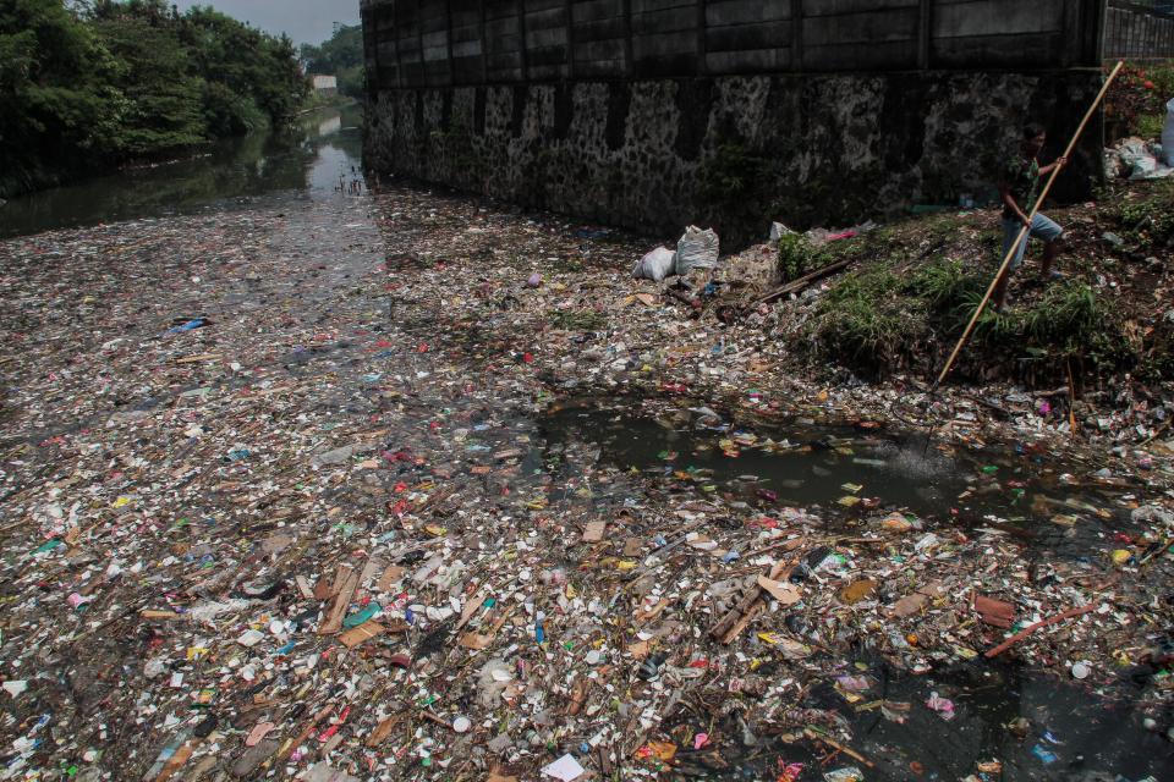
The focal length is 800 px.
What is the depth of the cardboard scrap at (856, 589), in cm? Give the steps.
Endpoints: (839, 596), (877, 584)
Physical size: about 17.2 cm
Apparent size = sqrt((877 - 839)^2 + (596 - 584)^2) = 40 px
Depth = focal length * physical size / apparent size = 800 * 17.2 / 40 = 344.0 cm
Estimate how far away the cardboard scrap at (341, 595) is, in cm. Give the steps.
Endpoints: (351, 566), (328, 634)
Physical size: about 33.7 cm
Apparent size = sqrt((351 - 328)^2 + (634 - 566)^2) = 72 px
Depth = focal length * physical size / apparent size = 800 * 33.7 / 72 = 374.4 cm
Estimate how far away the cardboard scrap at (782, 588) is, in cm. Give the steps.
Endpoints: (756, 578), (800, 600)
Physical size: about 21.2 cm
Apparent size = sqrt((800 - 756)^2 + (600 - 578)^2) = 49 px
Depth = focal length * physical size / apparent size = 800 * 21.2 / 49 = 346.1 cm
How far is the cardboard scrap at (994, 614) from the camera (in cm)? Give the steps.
Endpoints: (973, 606), (1015, 617)
Physical size: about 17.8 cm
Apparent size = sqrt((1015 - 973)^2 + (617 - 606)^2) = 43 px
Depth = focal length * physical size / apparent size = 800 * 17.8 / 43 = 331.2 cm
